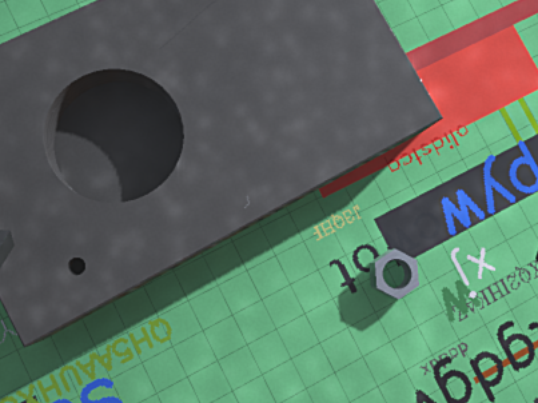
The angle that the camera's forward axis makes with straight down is 9°.
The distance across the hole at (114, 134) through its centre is 0.04 meters.
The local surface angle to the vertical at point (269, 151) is 90°.
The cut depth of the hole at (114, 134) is 0.01 meters.
